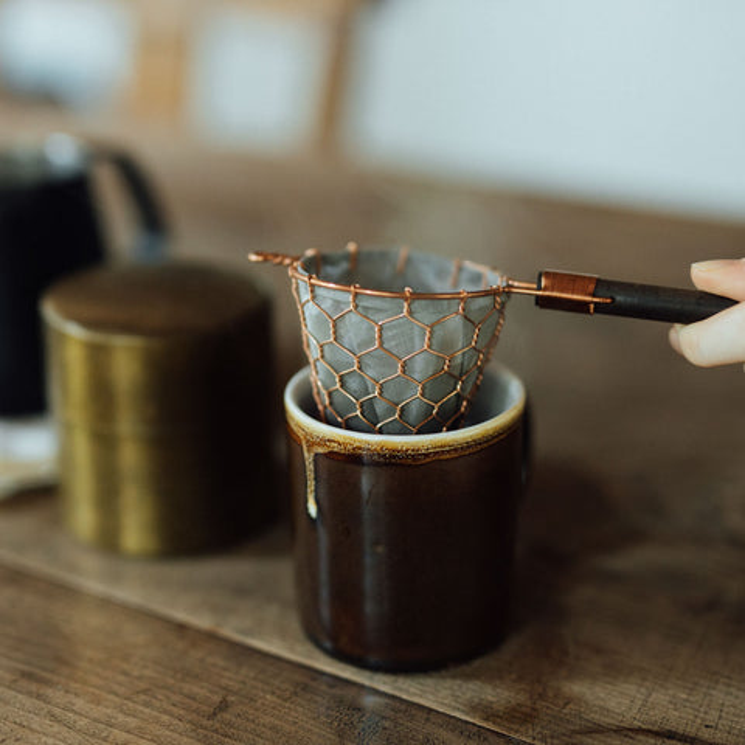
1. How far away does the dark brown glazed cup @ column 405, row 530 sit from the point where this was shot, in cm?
around 47.2 cm
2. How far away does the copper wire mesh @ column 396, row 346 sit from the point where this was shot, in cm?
around 45.9 cm
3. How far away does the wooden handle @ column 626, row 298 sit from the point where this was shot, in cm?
around 45.1 cm
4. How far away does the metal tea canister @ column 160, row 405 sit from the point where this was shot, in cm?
around 53.8 cm
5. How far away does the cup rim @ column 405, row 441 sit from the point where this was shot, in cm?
around 46.1 cm
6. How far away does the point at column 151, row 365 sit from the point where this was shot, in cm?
around 53.1 cm
